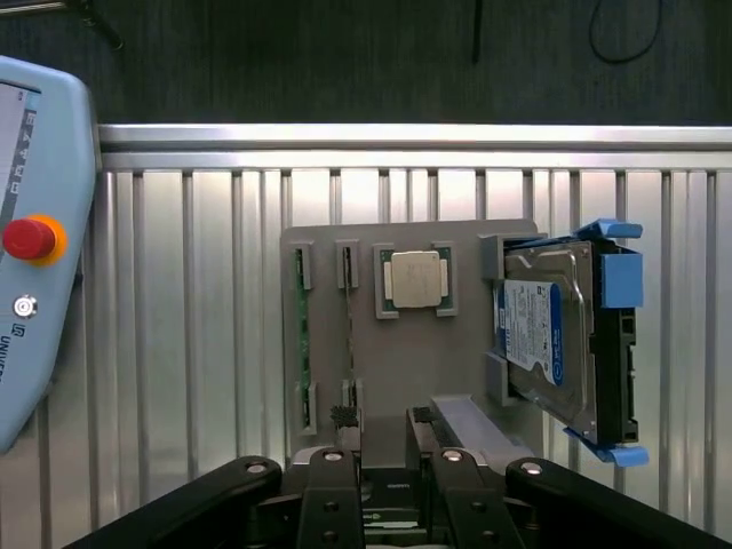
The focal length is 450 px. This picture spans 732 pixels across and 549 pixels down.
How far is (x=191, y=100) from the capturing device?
1192 millimetres

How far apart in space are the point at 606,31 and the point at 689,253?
1.185 m

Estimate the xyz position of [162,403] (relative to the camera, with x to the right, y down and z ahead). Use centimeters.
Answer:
(-16.4, 10.0, 36.4)

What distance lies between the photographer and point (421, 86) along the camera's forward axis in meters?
1.225

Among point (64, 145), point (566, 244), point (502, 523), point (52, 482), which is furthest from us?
point (52, 482)

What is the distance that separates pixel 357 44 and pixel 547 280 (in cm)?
115.5

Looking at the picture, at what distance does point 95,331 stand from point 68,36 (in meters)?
1.220

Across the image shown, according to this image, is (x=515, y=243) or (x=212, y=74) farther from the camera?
(x=212, y=74)

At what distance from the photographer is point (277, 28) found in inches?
47.52

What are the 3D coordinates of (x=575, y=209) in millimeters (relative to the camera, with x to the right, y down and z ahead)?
(179, -59, 381)

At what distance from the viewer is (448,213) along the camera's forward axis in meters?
0.370

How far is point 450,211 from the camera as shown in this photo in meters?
0.370

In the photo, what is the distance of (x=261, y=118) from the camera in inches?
47.26

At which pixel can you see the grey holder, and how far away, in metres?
[402,366], 0.363 metres

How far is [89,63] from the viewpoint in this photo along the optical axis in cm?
118.4

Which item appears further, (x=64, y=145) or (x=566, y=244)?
(x=64, y=145)

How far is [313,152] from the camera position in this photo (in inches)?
14.45

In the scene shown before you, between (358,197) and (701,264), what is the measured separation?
0.984ft
